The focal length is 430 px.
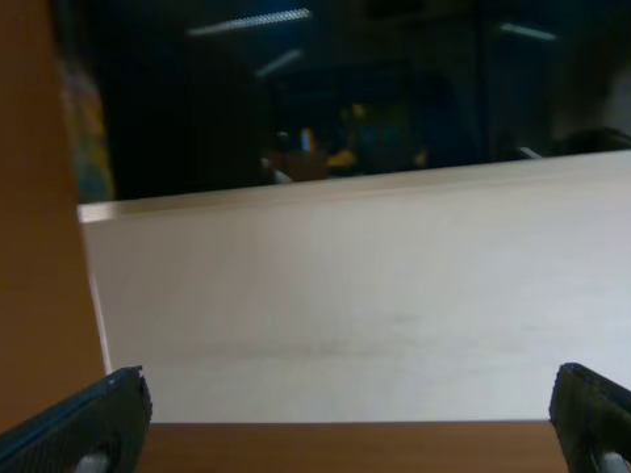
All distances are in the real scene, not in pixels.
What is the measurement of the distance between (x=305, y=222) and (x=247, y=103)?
0.255 meters

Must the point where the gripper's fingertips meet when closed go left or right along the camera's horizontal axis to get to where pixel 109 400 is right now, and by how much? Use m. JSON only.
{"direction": "left", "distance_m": 0.047}

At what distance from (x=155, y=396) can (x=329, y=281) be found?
371 mm

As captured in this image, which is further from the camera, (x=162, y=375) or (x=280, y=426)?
(x=162, y=375)

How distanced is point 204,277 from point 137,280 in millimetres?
121

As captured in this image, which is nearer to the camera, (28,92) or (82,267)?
(28,92)

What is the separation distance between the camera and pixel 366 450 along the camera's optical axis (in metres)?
0.605

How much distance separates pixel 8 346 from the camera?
608 millimetres

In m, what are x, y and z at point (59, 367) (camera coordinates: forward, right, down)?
(0.679, -0.386, 0.199)

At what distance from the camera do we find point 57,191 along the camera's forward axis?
708 millimetres

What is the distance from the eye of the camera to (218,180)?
78.1cm

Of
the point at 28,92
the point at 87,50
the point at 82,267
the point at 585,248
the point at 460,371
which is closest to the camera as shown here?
the point at 585,248

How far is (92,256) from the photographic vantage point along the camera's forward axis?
75.1 centimetres

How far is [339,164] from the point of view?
73.1cm

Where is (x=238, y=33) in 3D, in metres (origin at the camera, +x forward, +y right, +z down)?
(0.745, -0.130, -0.349)

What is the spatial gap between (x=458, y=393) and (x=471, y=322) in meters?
0.115

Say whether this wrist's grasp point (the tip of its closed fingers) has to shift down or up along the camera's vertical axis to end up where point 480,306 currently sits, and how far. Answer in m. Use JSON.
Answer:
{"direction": "down", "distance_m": 0.070}

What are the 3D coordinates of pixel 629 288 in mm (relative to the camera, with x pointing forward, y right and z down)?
(558, 441, 73)

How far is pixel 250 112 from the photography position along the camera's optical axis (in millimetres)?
755

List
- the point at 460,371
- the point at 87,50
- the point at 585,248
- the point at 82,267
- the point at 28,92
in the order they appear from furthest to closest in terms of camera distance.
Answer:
1. the point at 87,50
2. the point at 82,267
3. the point at 28,92
4. the point at 460,371
5. the point at 585,248

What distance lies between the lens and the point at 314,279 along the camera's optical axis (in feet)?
2.177

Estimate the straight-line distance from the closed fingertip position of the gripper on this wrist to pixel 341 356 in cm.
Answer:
59.7

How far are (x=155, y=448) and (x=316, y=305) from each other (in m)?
0.340

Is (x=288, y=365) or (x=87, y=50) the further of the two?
(x=87, y=50)

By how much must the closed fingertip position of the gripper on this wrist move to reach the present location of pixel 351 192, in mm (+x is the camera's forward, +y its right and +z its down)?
(542, 47, -100)

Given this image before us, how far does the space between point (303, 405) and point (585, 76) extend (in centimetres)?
69.2

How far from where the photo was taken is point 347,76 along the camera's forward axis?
713mm
